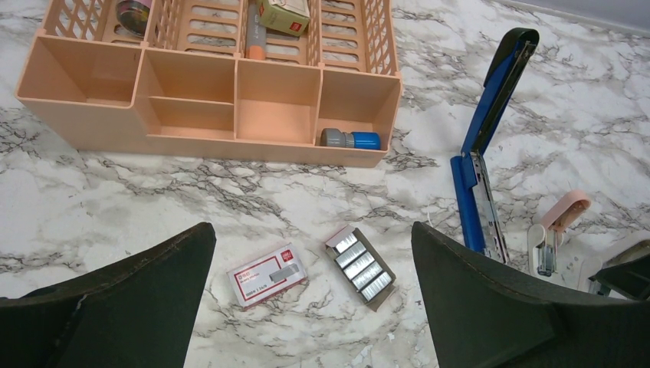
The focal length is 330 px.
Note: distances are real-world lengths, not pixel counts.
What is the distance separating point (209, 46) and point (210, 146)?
153 millimetres

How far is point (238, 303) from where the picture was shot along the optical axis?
31.6 cm

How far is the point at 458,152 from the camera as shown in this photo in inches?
16.97

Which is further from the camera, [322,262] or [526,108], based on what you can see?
[526,108]

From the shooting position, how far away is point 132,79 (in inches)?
12.92

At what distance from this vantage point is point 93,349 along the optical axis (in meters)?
0.072

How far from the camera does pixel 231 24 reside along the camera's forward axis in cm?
42.4

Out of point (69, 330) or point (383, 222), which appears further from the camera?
point (383, 222)

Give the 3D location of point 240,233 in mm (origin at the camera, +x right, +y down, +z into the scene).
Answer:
(-90, 46, 338)

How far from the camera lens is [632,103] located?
1.767 feet

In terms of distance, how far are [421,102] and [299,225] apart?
0.240m

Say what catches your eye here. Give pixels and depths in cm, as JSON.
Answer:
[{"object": "red-and-white box", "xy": [267, 274], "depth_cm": 31.6}, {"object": "staples", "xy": [360, 266], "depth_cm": 34.4}]

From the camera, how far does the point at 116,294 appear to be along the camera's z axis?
0.079 m

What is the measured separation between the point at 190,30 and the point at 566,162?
1.753 ft

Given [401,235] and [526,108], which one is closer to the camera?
[401,235]

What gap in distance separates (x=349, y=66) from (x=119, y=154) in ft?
0.954

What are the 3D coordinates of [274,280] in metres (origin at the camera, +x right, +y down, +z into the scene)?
(-0.051, 0.088, 0.315)

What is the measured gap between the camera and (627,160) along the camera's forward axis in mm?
490
